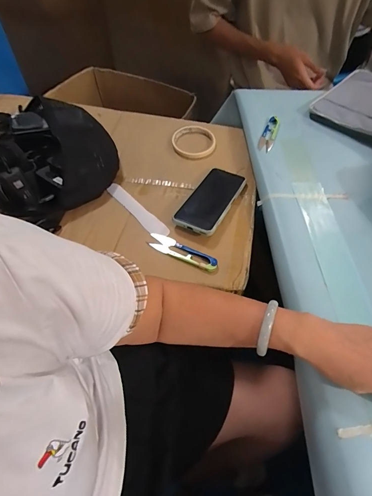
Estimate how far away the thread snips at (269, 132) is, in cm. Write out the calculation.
Edges: (275, 116), (260, 150)
Physical span across the line of sight ≈ 7.7 cm
Span in the image = √((275 - 260)² + (150 - 116)²) = 37 px
Focal length ≈ 290 px
Distance from the camera = focal length · physical span / span in the image = 290 · 7.7 / 37 = 60.4 cm
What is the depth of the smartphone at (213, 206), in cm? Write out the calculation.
Edges: (228, 171), (189, 230)
Physical span across the line of sight ≈ 12.6 cm
Span in the image = √((228 - 189)² + (230 - 171)²) = 71 px
Distance from the camera = focal length · physical span / span in the image = 290 · 12.6 / 71 = 51.5 cm
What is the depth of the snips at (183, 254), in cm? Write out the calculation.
Edges: (151, 235), (217, 266)
Physical span across the line of sight ≈ 11.7 cm
Span in the image = √((217 - 151)² + (266 - 235)²) = 73 px
Distance from the camera = focal length · physical span / span in the image = 290 · 11.7 / 73 = 46.5 cm
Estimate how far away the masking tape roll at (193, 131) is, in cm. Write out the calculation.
Edges: (171, 142), (216, 142)
Physical span across the line of sight ≈ 9.6 cm
Span in the image = 216 - 171 = 45 px
Distance from the camera = focal length · physical span / span in the image = 290 · 9.6 / 45 = 61.9 cm
